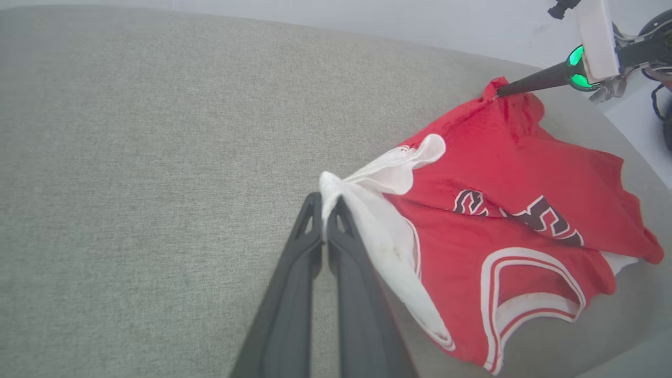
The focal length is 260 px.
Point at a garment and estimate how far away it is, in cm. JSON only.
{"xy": [516, 209], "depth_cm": 25.3}
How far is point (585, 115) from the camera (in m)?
0.454
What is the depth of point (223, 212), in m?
0.206
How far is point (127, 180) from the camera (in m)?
0.201
